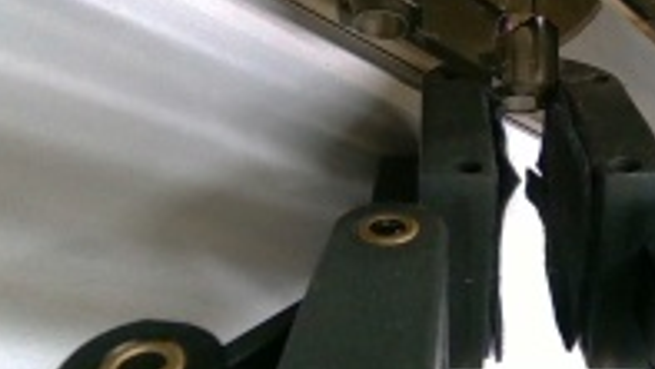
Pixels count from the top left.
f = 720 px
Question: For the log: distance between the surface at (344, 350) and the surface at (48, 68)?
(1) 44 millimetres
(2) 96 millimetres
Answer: 1

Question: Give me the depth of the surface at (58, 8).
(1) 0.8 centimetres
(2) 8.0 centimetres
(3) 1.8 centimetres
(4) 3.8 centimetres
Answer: 2

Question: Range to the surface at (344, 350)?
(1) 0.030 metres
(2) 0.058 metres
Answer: 2

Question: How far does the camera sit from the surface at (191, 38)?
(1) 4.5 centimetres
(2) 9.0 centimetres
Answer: 2

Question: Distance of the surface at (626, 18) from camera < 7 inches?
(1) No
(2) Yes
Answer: 2

